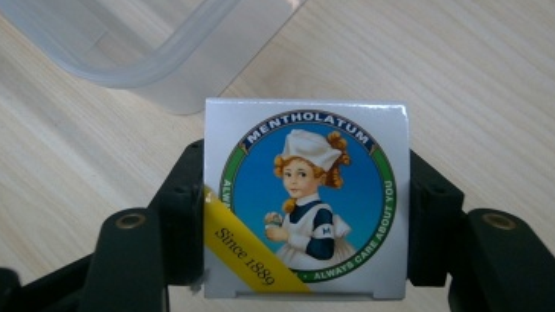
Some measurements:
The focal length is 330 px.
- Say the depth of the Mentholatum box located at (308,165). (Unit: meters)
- Roughly 0.078 meters.
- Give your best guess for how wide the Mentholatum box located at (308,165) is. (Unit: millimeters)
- Approximately 48 millimeters.
